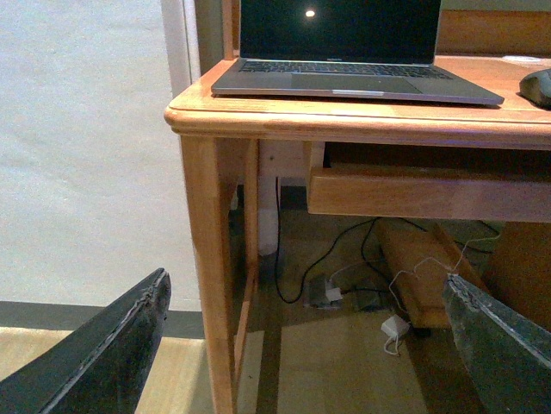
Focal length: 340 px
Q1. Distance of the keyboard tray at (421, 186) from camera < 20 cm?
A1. no

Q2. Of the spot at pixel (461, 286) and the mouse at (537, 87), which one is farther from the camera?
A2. The mouse at (537, 87), I'd say.

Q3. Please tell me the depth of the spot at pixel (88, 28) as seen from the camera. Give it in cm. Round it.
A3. It's roughly 56 cm from the lens.

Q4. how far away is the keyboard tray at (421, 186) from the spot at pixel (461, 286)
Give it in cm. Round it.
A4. It's about 28 cm.

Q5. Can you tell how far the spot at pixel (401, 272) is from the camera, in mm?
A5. Estimated at 1130 mm.

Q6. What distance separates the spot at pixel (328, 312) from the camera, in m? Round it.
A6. It's about 1.09 m away.

